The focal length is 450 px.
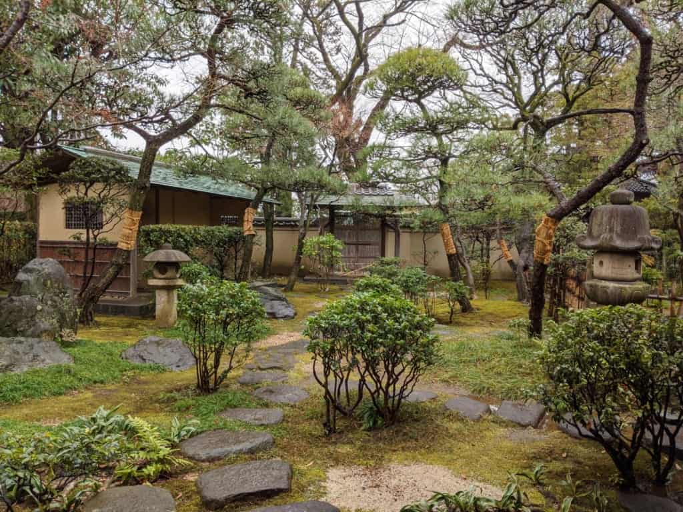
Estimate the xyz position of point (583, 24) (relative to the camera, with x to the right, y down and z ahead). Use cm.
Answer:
(321, -307, 600)

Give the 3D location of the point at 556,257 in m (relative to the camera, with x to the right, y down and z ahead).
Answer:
(4.23, 0.02, 8.89)

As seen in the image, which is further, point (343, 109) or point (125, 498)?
point (343, 109)

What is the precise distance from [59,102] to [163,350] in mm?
3395

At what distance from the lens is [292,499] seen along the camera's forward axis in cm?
261

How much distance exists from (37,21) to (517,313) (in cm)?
983

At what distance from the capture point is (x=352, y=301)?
3.78 metres

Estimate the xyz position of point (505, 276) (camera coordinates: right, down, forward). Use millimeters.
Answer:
(6475, 804, 17875)

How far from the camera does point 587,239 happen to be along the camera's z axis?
5.09 meters

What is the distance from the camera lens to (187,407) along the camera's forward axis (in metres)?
4.16

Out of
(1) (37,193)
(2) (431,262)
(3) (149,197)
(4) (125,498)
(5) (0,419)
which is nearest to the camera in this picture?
(4) (125,498)

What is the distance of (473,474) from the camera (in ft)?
9.80

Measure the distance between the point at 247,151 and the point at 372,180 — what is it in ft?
17.5

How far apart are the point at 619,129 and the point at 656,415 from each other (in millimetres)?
12530

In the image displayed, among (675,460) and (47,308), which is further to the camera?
(47,308)

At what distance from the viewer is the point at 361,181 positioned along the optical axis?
999cm

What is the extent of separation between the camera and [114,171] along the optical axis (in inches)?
342

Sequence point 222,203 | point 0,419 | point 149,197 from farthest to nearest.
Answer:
point 222,203 > point 149,197 > point 0,419

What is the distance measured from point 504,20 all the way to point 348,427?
410 centimetres

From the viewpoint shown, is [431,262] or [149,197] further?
[431,262]

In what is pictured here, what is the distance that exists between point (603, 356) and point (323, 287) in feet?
38.8

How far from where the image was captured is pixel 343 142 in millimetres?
15688

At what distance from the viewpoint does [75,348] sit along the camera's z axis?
6016 millimetres
